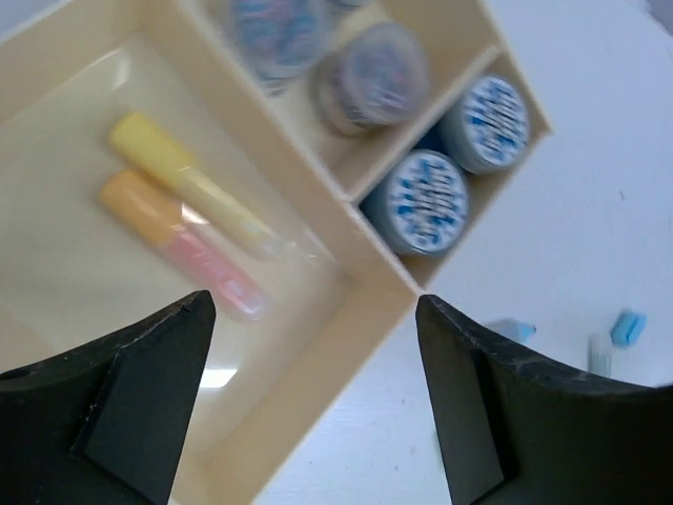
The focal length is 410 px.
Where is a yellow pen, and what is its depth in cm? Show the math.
Pixel: (137, 137)
Edges: (117, 123), (280, 247)
Apparent size = sqrt((280 - 117)^2 + (247 - 123)^2) = 205 px
Physical size ≈ 12.1 cm
Depth = focal length * physical size / apparent size = 410 * 12.1 / 205 = 24.2 cm
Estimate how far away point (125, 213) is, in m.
0.225
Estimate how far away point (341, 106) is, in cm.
26.7
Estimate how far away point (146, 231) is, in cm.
23.1
